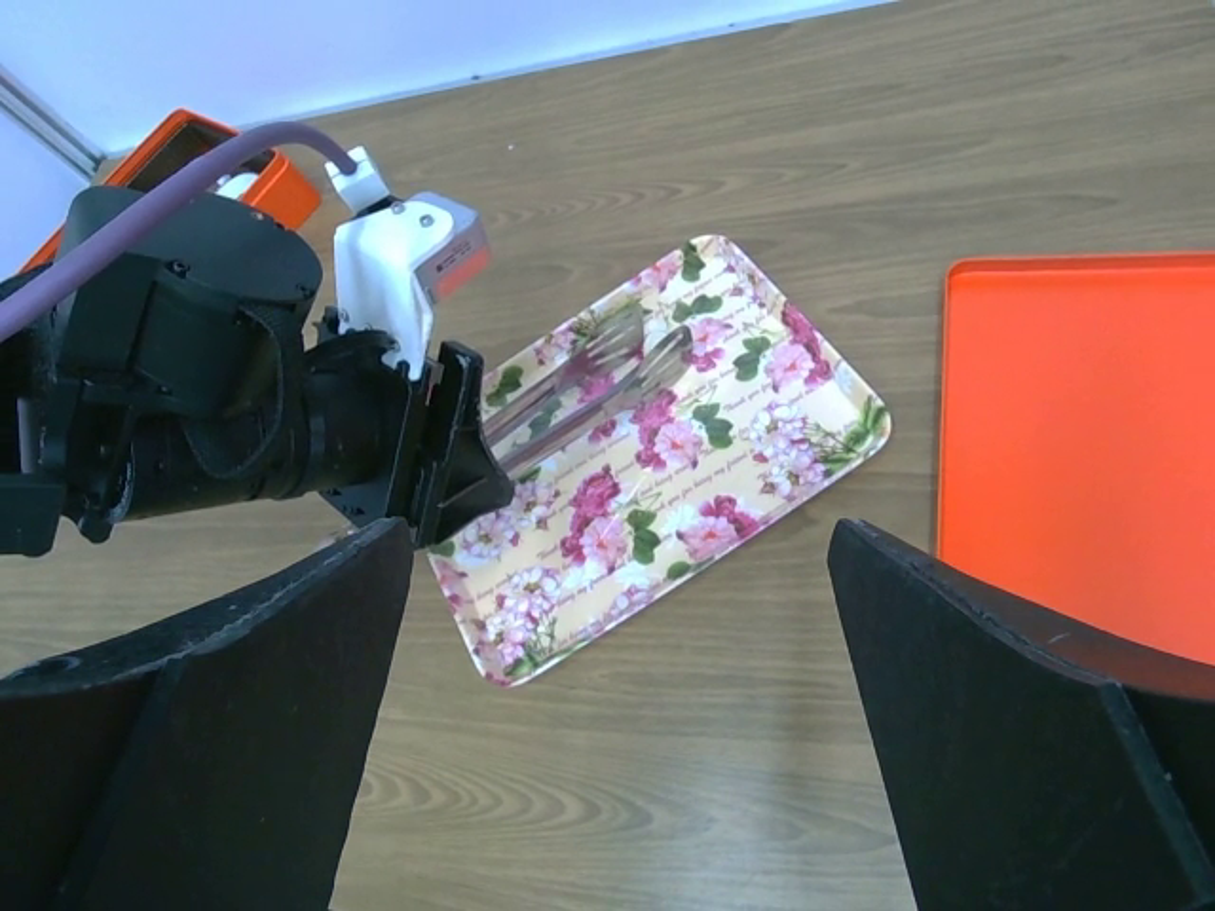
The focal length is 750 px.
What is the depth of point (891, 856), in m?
0.37
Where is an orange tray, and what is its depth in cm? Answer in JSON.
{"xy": [1077, 371], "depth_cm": 43.5}
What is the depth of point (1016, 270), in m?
0.47
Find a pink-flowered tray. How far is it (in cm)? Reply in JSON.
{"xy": [769, 418], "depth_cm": 47.9}
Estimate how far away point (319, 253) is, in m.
0.69
